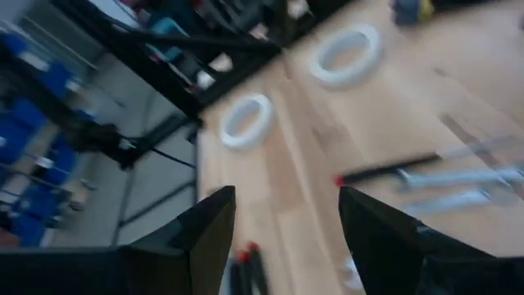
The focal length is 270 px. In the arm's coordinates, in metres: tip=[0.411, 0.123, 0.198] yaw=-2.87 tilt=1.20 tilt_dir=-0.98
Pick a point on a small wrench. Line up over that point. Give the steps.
Small wrench: pixel (506, 174)
Where the gripper would land: (420, 291)
Offset right in the image ≈ 0.099 m
Offset up in the image ≈ 0.077 m
Image right, in the arm's axes = (cos(yaw), sin(yaw)) = (cos(-2.87), sin(-2.87)) = (-0.963, -0.268)
Image up, in the arm's axes = (-sin(yaw), cos(yaw)) = (0.268, -0.963)
Move = offset right * image right + offset up * image up = 0.099 * (-0.963, -0.268) + 0.077 * (0.268, -0.963) = (-0.075, -0.101) m
Goal = tip + move = (0.411, 0.123) + (-0.075, -0.101) = (0.336, 0.022) m
Length of the move = sqrt((-0.075)^2 + (-0.101)^2) = 0.126 m
Lined up before the move (within 0.02 m)? 0.126 >= 0.02, so no
